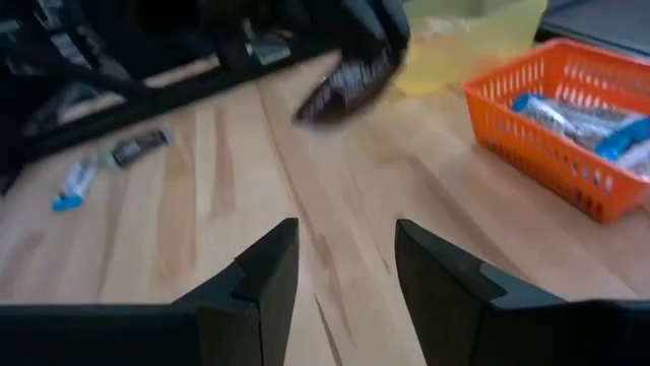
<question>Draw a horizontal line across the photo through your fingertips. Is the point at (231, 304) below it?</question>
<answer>Yes.</answer>
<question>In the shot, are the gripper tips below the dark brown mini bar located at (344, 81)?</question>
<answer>Yes.</answer>
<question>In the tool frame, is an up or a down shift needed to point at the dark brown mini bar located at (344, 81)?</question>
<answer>Up.</answer>
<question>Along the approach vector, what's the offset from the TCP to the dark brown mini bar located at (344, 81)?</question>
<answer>~4.1cm.</answer>
